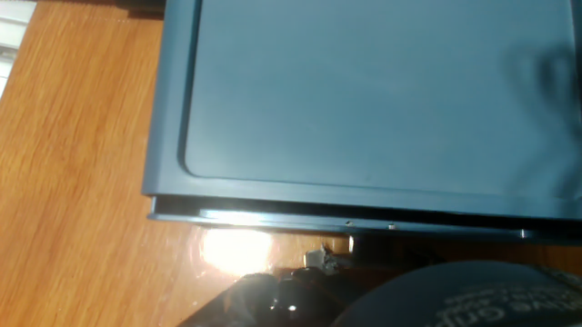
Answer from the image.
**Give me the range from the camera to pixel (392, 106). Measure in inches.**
That's 7.1 inches.

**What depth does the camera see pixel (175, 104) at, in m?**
0.172 meters.

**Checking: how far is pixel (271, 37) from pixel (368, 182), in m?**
roughly 0.078 meters

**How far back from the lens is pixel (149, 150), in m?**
0.167 meters.

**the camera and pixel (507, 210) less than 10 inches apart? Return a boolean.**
true

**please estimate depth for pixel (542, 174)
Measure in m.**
Roughly 0.176 meters from the viewpoint.

